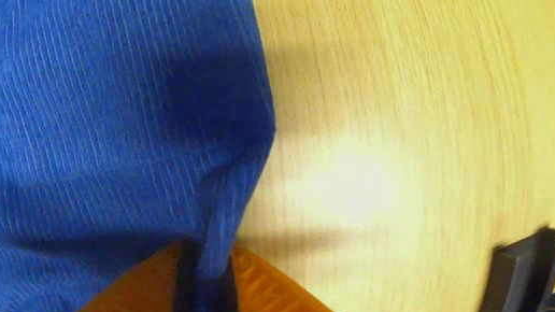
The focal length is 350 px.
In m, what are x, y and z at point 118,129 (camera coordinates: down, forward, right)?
(-0.010, 0.118, -0.059)

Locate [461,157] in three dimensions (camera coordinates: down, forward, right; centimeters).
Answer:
(0.3, 14.4, 8.6)

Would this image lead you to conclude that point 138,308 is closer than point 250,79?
Yes

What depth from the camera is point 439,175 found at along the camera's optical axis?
143 millimetres

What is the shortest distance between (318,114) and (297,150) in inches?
0.71

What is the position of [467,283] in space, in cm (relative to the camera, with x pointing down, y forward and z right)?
(7.6, 14.9, 10.2)

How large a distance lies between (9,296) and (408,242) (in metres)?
0.187

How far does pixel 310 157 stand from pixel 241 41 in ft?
0.190

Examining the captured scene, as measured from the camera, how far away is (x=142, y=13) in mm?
115

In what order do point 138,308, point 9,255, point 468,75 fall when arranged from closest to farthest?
point 138,308 → point 9,255 → point 468,75

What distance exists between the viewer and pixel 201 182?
12.5 centimetres

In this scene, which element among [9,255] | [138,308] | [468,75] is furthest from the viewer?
[468,75]

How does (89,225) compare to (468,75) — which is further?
(468,75)

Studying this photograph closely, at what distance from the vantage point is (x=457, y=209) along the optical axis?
14.5 centimetres

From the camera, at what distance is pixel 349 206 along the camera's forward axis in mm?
139

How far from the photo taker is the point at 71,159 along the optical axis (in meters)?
0.117

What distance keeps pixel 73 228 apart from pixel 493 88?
205 millimetres

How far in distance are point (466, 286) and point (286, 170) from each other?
122 millimetres

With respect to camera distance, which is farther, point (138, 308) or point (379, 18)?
point (379, 18)

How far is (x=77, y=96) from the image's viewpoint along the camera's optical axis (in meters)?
0.115

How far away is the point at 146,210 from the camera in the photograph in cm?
12.4

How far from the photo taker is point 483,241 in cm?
14.9

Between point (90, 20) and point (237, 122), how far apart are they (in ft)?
0.246
